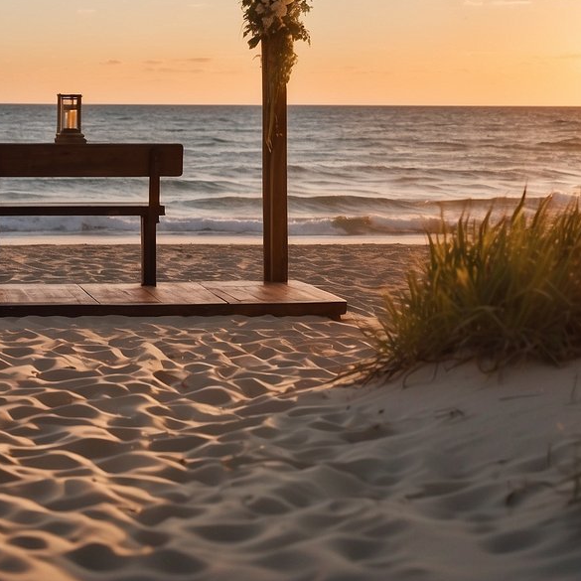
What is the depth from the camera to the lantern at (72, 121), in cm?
757.4
